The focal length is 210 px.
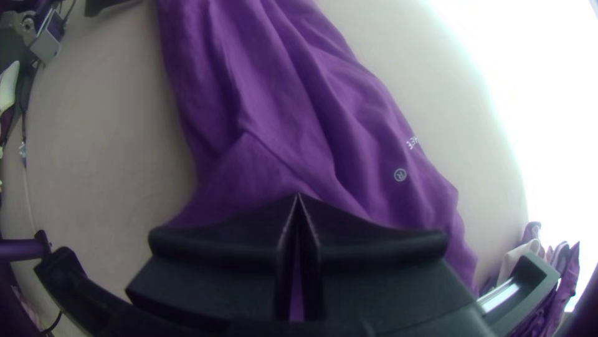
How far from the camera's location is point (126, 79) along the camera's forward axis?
16.4cm

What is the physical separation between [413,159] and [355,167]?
0.05 meters

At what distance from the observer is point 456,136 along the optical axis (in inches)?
8.24

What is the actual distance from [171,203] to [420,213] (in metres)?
0.19

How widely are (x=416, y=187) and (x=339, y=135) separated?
6.4cm

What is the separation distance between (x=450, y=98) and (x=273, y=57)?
0.757ft

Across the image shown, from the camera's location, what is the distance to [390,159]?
0.433 ft

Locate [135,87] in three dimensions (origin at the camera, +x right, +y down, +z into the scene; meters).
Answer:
(-0.167, -0.056, 0.165)

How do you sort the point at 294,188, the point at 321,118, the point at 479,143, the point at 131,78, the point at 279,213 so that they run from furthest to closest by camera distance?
the point at 479,143
the point at 131,78
the point at 321,118
the point at 294,188
the point at 279,213

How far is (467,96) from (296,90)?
265 millimetres

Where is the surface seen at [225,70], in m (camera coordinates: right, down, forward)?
(-0.044, -0.043, 0.117)

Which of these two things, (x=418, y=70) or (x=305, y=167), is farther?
(x=418, y=70)

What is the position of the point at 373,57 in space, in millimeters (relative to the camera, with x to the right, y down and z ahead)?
(81, -94, 212)

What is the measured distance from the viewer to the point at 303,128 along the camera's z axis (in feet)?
0.39

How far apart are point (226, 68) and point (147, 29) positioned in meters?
0.18

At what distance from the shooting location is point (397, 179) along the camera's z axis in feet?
0.42

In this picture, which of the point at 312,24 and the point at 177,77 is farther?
the point at 312,24

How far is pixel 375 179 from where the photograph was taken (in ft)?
0.42

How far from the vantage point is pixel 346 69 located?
0.16 metres

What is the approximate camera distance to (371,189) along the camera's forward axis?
124mm

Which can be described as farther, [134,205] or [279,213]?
[134,205]

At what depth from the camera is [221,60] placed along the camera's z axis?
119 mm

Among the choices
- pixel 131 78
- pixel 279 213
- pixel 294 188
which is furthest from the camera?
pixel 131 78
